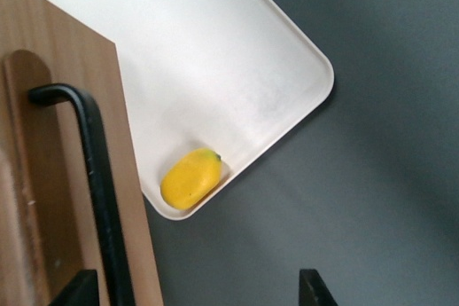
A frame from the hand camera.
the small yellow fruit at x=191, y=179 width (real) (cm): 5.2
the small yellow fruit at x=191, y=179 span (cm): 8.0
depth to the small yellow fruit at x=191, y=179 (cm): 37.9
